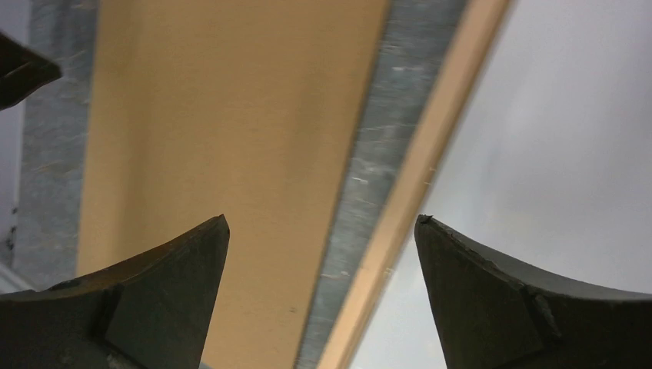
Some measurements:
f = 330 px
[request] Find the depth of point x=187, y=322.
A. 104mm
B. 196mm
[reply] A.
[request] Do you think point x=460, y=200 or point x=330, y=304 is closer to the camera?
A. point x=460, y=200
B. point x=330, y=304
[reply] A.
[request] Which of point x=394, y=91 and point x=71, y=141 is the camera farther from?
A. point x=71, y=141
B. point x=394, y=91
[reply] A.
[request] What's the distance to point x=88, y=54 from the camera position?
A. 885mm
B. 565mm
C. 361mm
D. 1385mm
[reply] C.
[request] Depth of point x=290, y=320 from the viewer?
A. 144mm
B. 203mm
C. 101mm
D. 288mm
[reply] D.
